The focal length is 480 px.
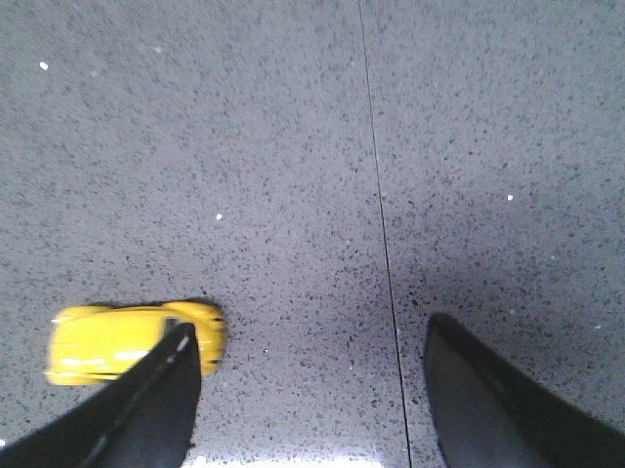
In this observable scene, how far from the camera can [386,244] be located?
0.995 ft

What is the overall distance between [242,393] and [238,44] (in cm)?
24.9

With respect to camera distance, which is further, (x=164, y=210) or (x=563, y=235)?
(x=164, y=210)

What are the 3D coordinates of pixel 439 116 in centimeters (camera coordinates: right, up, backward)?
(8.7, 7.1, -32.1)

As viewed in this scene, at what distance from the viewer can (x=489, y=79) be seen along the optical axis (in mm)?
323

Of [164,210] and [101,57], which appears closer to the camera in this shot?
[164,210]

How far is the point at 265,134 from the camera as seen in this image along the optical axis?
33.9 centimetres

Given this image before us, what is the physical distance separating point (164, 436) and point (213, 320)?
21.3 cm

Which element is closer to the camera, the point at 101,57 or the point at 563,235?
the point at 563,235

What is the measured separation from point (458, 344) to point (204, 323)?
0.724ft

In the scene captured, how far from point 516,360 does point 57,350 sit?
27.3 cm

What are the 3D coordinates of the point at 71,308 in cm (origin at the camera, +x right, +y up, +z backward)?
(-15.8, -5.7, -32.2)

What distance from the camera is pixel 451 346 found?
0.315ft

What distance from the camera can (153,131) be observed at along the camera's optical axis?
35.4 centimetres

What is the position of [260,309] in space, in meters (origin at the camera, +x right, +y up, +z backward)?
(-0.031, -0.055, -0.303)

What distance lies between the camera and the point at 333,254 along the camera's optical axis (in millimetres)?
305

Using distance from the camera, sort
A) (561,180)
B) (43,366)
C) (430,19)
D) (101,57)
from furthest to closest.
(101,57) > (430,19) > (43,366) > (561,180)

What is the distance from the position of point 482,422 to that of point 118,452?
0.190ft

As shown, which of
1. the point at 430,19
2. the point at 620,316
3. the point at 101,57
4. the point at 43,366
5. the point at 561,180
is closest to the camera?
the point at 620,316

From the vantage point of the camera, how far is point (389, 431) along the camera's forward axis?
0.27 metres

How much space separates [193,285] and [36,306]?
0.11 m

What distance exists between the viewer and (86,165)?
356 millimetres

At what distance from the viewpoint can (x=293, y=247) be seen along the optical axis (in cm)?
31.1
